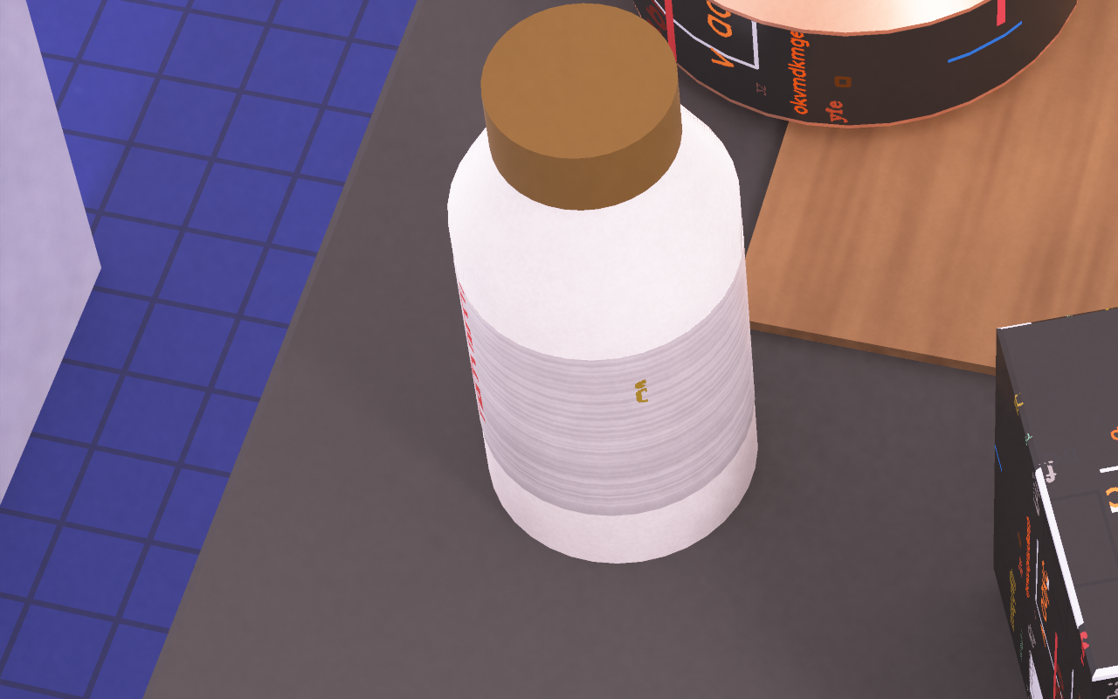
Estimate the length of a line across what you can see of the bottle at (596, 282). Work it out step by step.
Actual size ≈ 4.5 cm
Endpoints: (459, 295), (745, 270)
Apparent size = sqrt((745 - 459)^2 + (295 - 270)^2) = 287 px
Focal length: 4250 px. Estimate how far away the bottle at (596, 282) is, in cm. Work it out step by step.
Depth = focal length * actual size / apparent size = 4250 * 4.5 / 287 = 66.6 cm
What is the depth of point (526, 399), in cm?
68.1
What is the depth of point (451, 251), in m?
0.755
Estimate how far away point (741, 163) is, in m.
0.761
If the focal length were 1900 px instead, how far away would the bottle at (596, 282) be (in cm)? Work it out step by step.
Depth = focal length * actual size / apparent size = 1900 * 4.5 / 287 = 29.8 cm
